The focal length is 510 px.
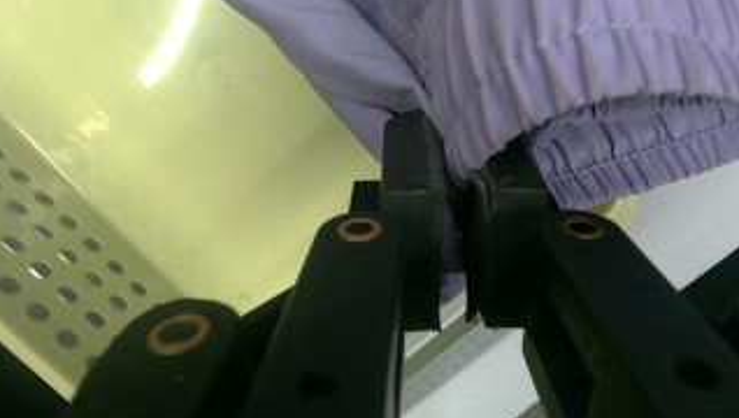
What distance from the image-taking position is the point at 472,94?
0.092 m

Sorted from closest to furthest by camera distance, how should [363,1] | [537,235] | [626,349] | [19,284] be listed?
[626,349]
[537,235]
[363,1]
[19,284]

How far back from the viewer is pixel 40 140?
0.867 ft

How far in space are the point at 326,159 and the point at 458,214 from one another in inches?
6.23

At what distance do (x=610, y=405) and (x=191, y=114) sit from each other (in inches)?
9.31

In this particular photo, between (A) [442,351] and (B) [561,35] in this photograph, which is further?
(A) [442,351]

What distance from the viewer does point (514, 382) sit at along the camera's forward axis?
26.9 cm

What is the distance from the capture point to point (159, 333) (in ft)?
0.207

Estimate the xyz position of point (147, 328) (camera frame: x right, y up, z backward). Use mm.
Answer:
(-26, -14, -64)

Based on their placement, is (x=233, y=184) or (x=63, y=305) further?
(x=233, y=184)

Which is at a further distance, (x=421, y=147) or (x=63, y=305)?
(x=63, y=305)

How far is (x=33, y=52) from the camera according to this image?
25.4 centimetres

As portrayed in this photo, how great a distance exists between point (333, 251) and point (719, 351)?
0.050 meters

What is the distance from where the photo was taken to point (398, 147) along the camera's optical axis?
0.099 meters

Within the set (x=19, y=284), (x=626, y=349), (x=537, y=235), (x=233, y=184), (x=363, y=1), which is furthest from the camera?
(x=233, y=184)

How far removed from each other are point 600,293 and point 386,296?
28 millimetres

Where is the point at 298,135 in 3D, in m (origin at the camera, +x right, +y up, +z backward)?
(-0.034, 0.036, -0.249)

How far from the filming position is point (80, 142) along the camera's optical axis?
26.2 cm

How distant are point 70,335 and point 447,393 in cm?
17.9

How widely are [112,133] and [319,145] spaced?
0.103 m

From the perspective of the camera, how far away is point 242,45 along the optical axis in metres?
0.241

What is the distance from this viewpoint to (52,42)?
25.2 centimetres

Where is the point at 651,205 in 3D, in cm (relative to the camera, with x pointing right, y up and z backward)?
(14.1, 0.2, -24.0)
